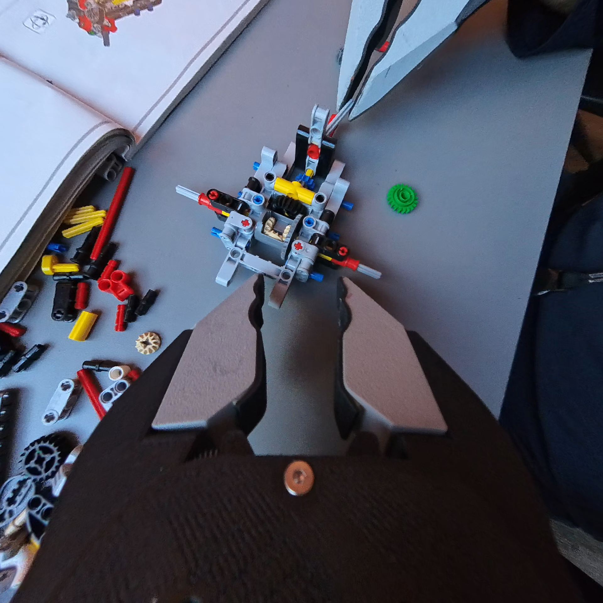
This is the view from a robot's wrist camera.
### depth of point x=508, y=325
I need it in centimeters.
It's roughly 17.8 cm from the lens.

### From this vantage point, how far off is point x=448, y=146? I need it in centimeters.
The depth is 19.9 cm.

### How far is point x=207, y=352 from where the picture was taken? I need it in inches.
Close to 3.3 in.

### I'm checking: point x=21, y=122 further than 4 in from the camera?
Yes.

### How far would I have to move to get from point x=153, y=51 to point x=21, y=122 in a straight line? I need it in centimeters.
Roughly 9.8 cm.

